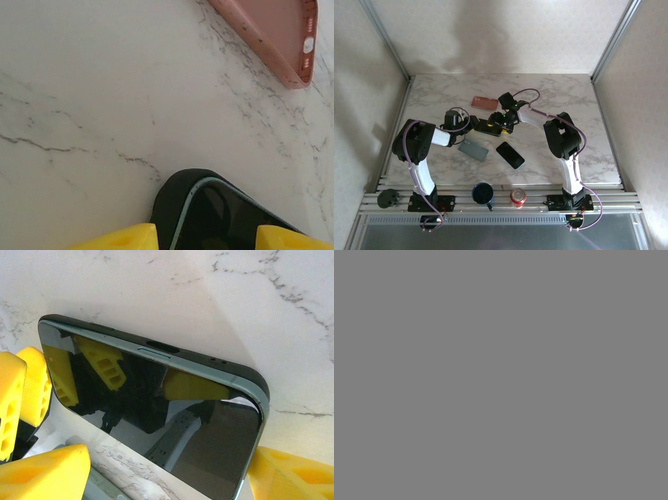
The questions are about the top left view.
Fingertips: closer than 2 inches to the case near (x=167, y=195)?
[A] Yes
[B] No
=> [A]
